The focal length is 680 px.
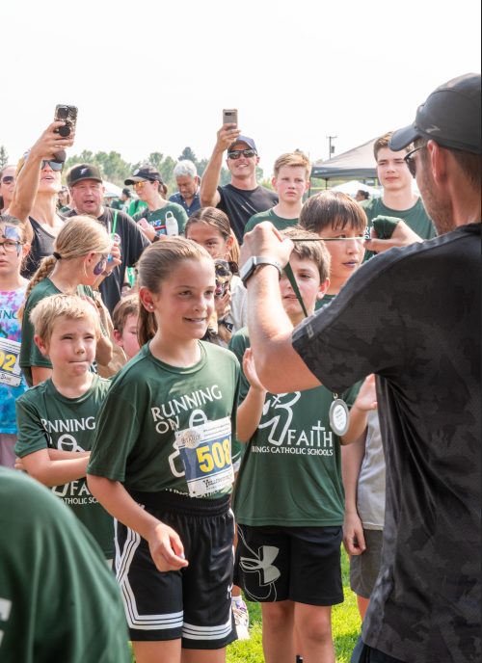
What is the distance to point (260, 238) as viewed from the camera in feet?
6.04

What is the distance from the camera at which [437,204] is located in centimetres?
151

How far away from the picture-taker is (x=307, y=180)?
6.00 metres

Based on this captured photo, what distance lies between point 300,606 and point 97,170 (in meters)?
4.15

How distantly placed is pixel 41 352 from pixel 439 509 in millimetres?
2523

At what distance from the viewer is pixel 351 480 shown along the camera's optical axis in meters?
3.13

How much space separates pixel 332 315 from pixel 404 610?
0.66 metres

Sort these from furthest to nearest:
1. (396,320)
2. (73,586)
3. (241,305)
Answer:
1. (241,305)
2. (396,320)
3. (73,586)

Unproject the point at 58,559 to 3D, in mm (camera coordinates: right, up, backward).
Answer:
(-217, -271, -806)

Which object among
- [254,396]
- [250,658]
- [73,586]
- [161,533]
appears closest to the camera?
[73,586]

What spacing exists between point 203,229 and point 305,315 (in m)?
1.81

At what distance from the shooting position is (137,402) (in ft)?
8.20

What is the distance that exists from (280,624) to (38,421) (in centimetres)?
143

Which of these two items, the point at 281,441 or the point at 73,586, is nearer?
the point at 73,586

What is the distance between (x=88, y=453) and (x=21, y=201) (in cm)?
221

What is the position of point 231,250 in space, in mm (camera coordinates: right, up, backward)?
(-64, 572, -4750)

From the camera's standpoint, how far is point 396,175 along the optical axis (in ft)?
15.6

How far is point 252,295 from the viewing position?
1.74 m

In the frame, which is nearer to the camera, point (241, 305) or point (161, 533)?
point (161, 533)

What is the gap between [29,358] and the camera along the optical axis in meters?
3.75

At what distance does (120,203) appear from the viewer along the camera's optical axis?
1745 centimetres

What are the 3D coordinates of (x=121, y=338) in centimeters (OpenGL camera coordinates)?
(-76, -5, -430)

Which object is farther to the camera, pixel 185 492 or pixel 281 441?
pixel 281 441
